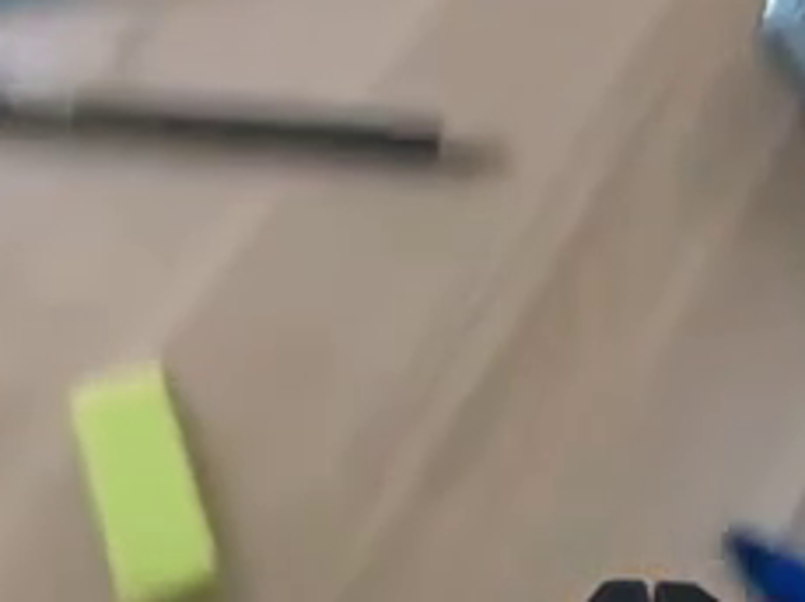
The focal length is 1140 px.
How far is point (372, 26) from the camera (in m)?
0.272
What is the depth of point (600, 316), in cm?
25.1
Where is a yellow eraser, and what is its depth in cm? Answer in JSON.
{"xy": [145, 488], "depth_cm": 23.3}
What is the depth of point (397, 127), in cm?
26.4
